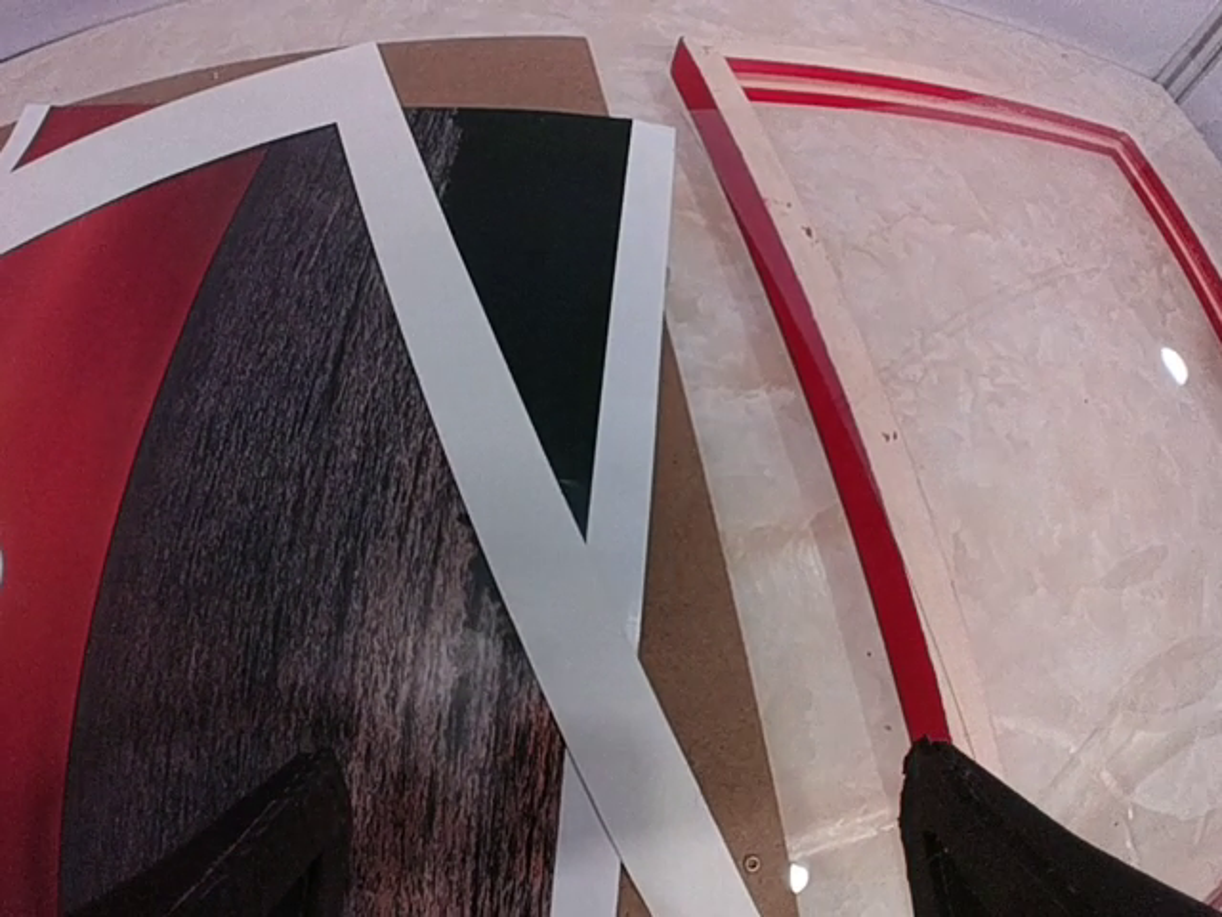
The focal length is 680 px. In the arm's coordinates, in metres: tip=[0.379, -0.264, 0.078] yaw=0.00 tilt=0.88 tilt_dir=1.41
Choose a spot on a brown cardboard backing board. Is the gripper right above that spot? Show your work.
Brown cardboard backing board: at (694, 654)
Going straight down, the gripper lands at: (572, 774)
Offset right in the image ~ 0.032 m
Offset up in the image ~ 0.030 m
Image right, in the arm's axes = (cos(yaw), sin(yaw)) = (cos(0.00), sin(0.00)) = (1.000, 0.000)
Image up, in the arm's axes = (-sin(yaw), cos(yaw)) = (0.000, 1.000)
Move = offset right * image right + offset up * image up = 0.032 * (1.000, 0.000) + 0.030 * (0.000, 1.000) = (0.032, 0.030) m
Target = tip + move = (0.379, -0.264) + (0.032, 0.030) = (0.411, -0.234) m
Distance to move = sqrt(0.032**2 + 0.030**2) = 0.044 m
Lined up (within 0.02 m)? 0.044 >= 0.02, so no
